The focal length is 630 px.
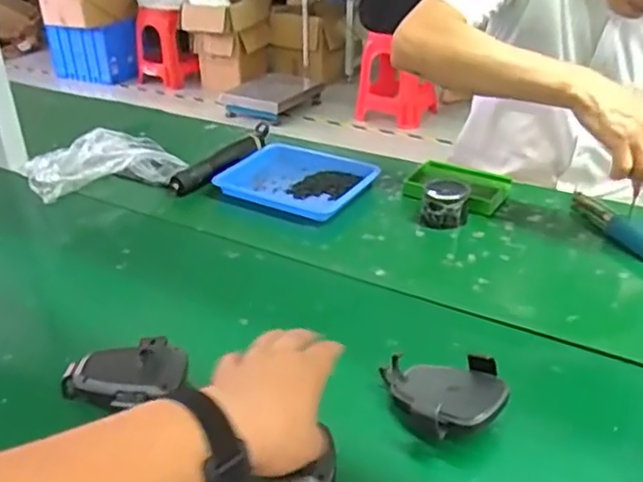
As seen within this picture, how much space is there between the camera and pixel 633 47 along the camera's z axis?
3.114 feet

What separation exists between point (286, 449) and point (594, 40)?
81.5 cm

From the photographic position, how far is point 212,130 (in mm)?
1282

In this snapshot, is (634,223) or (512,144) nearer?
(634,223)

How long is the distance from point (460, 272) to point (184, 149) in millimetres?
714

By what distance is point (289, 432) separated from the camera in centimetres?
40.0

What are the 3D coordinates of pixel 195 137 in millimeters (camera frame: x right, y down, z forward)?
(-259, -212, 1277)

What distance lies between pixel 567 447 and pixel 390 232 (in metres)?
0.384

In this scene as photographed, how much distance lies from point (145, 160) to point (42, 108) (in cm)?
26.5

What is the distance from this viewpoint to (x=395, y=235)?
33.51 inches

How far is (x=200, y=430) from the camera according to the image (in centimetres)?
34.6

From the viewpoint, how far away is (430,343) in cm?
67.2

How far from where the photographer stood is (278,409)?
1.298ft

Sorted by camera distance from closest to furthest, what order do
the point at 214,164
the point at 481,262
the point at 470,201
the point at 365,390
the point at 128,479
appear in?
the point at 128,479
the point at 365,390
the point at 481,262
the point at 470,201
the point at 214,164

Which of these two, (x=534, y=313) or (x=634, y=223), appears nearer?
(x=534, y=313)

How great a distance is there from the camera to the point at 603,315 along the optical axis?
0.693 meters

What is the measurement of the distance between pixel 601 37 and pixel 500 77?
26.1 cm

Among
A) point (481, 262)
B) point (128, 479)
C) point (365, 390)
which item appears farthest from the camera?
point (481, 262)

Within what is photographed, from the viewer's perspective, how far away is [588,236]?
84.1 centimetres

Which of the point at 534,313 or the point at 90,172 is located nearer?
the point at 534,313

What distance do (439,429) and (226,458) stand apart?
237 mm

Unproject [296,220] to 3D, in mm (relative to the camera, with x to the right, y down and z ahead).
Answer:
(-36, -29, 905)

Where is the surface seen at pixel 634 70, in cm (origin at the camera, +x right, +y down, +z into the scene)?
(47.9, -26.1, 96.5)
